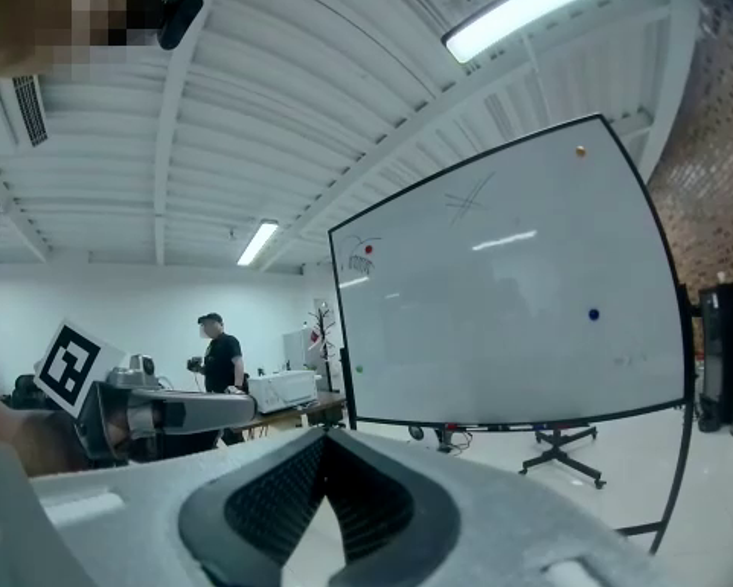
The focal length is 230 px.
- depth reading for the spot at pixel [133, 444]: 0.4 feet.
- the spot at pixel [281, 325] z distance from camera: 12.6 feet.
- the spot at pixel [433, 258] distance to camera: 2.7 feet.
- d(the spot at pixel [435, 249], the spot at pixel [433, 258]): 0.1 feet.
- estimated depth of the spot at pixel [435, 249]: 2.7 feet.
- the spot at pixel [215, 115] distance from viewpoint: 4.2 feet.
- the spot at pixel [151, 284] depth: 8.3 feet.
